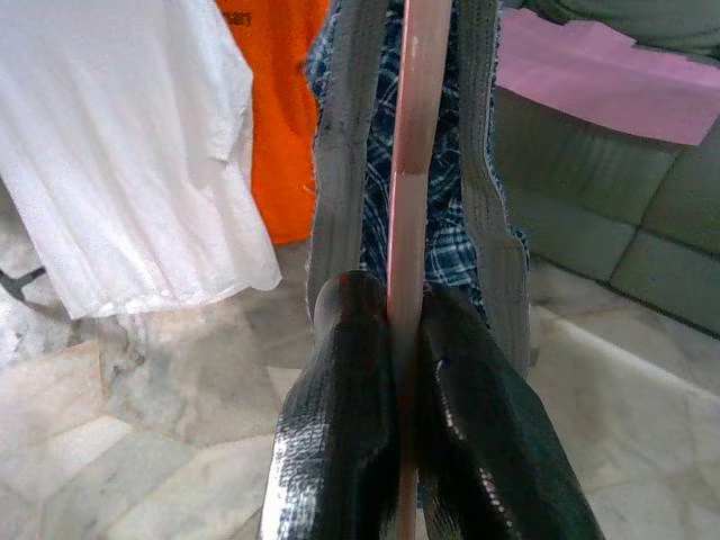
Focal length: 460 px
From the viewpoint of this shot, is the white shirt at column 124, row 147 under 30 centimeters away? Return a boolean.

false

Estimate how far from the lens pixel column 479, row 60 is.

10.6 centimeters

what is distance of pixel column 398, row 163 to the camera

8.5 centimeters

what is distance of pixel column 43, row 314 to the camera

105.6 centimeters

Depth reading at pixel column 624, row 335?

96.8 centimeters

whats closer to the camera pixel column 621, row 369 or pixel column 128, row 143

pixel column 128, row 143

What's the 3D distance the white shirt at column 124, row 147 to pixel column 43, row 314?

55.6 centimeters

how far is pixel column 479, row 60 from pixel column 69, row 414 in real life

102.2 centimeters

